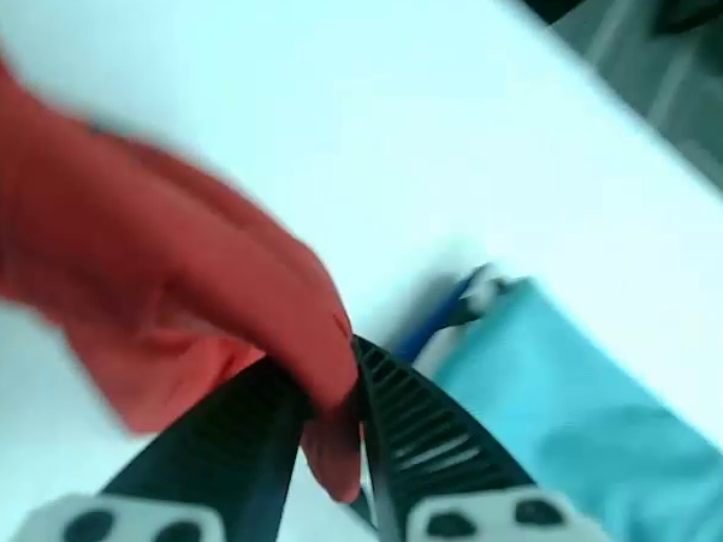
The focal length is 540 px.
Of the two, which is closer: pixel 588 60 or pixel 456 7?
pixel 456 7

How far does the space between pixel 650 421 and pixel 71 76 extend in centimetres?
34.6

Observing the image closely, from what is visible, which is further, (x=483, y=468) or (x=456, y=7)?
(x=456, y=7)

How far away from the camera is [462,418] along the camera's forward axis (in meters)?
0.104

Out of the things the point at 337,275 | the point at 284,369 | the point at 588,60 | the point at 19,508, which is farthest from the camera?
the point at 588,60

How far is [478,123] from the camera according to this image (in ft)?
1.175

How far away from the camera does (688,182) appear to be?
1.349ft

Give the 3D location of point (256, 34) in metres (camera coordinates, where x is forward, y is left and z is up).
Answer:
(0.317, 0.061, 0.138)

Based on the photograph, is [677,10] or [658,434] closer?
[658,434]

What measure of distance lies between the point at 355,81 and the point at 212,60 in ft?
0.279

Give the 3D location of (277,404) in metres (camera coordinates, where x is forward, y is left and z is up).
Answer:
(0.109, 0.017, -0.027)

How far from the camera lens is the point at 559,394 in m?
0.275

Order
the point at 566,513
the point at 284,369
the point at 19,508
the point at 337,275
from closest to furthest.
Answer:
the point at 566,513
the point at 284,369
the point at 19,508
the point at 337,275

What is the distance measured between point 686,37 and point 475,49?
1.629 meters

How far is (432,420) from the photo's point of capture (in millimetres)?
104

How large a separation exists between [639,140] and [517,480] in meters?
0.382

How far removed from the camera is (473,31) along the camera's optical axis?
366mm

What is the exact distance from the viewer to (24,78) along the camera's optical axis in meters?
0.274

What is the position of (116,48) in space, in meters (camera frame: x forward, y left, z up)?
(0.290, 0.132, 0.120)

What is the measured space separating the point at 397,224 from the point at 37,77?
0.208m

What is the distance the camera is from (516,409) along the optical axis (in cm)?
26.3

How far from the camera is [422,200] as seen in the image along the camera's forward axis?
33.8cm

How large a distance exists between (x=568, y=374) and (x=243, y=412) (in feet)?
0.707
